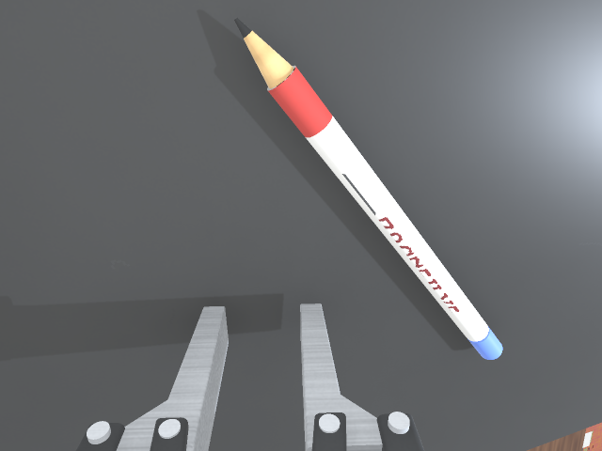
Input: how far should the hand go to the side and up or down to be in front of the pen
Use cm.
Output: right: 3, then up: 5
Input: Please report the left/right offset of point column 548, row 205 from the gripper. Use cm.
Output: right: 10
Input: Hey, is point column 600, row 318 within 7 cm of your fingertips right now?
Output: Nope.
Input: How far is the pen from me, looking through this camera (cm)? Number only.
Output: 12
Input: Is the gripper going to be short of point column 548, row 205 even after moving 4 cm in the direction it points?
Output: Nope.
Input: For alignment with point column 476, row 165, what lateral step should the arm take (cm)?
Output: right: 7
